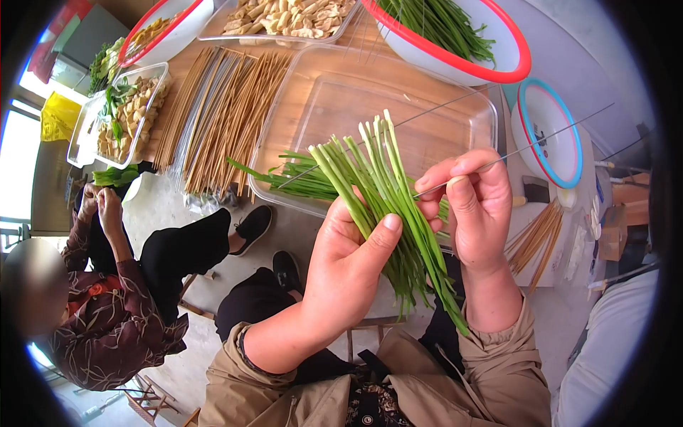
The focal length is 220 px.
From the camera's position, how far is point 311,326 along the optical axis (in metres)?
0.168

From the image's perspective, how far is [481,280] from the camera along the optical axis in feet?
0.602

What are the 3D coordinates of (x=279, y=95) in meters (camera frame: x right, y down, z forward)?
(-0.080, -0.167, 0.299)

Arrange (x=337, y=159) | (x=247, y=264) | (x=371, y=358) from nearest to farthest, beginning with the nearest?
(x=337, y=159), (x=371, y=358), (x=247, y=264)

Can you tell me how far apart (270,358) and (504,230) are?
26.5 centimetres

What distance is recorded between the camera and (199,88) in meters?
0.369

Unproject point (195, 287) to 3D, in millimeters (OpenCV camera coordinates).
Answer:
(-621, 376, 803)

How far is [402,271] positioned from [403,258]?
1.7 cm

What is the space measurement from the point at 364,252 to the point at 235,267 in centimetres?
80.6

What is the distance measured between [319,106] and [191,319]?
110.1 centimetres

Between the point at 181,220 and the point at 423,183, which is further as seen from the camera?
the point at 181,220

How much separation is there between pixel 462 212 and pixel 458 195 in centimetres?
1.5

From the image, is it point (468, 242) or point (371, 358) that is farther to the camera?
point (371, 358)

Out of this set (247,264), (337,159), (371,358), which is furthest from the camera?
(247,264)

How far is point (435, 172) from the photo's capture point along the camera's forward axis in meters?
0.152

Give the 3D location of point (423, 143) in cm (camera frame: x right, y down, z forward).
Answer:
(15.6, -10.5, 34.1)

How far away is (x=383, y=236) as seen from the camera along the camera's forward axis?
0.538ft

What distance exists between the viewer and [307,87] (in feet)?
1.165

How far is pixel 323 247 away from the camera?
0.174m

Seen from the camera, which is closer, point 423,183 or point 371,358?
point 423,183

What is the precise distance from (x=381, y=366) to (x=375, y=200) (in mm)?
307

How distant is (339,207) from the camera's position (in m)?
0.177

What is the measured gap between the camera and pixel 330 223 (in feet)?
0.574
